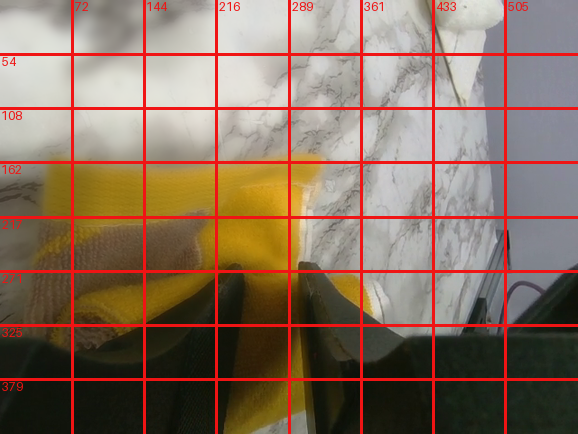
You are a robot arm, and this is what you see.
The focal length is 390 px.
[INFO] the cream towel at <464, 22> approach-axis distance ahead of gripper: 33.4 centimetres
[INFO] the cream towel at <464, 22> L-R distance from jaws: Right 19.5 centimetres
